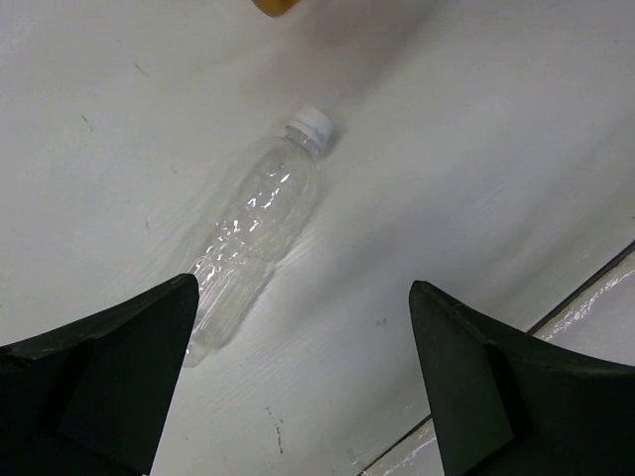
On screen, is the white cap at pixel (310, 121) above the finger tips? yes
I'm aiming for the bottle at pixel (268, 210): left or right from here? left
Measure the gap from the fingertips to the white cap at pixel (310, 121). about 17.0 centimeters
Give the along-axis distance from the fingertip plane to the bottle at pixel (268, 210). about 14.0 centimeters
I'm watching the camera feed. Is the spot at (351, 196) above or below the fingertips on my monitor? above
